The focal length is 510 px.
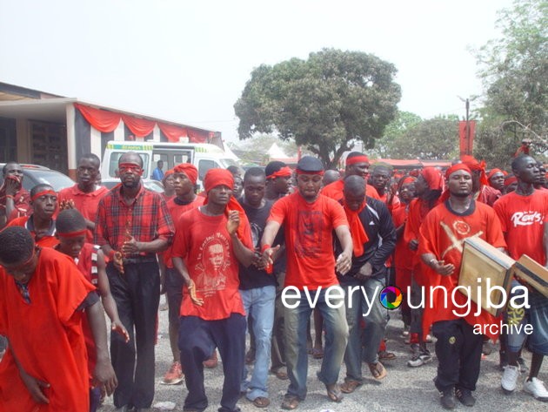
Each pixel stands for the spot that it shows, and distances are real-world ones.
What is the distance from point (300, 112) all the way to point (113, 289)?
24.7 m

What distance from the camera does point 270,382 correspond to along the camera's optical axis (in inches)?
186

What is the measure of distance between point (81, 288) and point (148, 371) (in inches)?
62.7

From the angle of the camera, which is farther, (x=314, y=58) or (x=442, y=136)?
(x=442, y=136)

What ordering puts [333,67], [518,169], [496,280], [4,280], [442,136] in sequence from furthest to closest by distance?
[442,136] → [333,67] → [518,169] → [496,280] → [4,280]

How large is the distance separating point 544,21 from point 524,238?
2241cm

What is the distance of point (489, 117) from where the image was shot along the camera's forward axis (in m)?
27.8

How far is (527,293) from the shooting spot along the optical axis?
4410 mm

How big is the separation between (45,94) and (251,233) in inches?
709

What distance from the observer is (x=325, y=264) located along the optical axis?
13.7 ft

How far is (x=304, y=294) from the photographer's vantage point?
4.18 metres

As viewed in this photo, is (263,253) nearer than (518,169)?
Yes

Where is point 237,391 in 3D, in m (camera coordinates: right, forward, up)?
(-0.27, 3.78, -1.38)

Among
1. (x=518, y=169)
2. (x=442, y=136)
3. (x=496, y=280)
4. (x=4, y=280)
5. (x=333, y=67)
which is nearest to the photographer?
(x=4, y=280)

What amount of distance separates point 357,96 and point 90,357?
1034 inches

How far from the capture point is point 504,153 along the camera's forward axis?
59.0ft

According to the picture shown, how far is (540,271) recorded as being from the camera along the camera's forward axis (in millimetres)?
3787

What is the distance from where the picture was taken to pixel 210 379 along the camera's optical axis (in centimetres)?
479

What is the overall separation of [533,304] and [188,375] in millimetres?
2994

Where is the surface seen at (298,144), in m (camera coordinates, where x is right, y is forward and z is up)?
(1.42, 29.09, 3.54)

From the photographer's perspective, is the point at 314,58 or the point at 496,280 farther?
the point at 314,58

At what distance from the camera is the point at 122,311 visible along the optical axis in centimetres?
392

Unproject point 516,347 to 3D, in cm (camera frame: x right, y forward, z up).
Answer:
(213, 446, -124)
